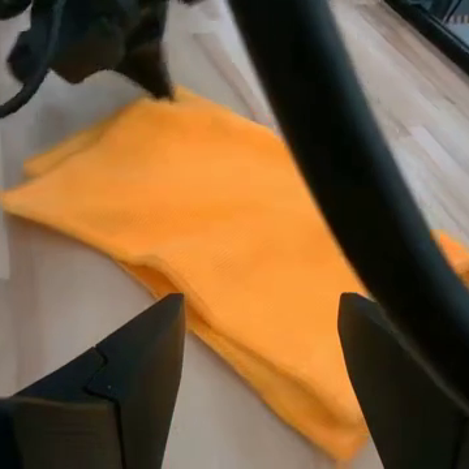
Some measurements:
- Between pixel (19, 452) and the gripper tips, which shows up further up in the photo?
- The gripper tips.
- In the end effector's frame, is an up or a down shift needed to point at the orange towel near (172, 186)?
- Down.
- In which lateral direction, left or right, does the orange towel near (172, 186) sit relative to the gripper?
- Left.
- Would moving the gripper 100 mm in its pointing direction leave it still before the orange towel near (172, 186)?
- Yes.
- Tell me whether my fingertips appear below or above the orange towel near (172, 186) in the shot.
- Below.
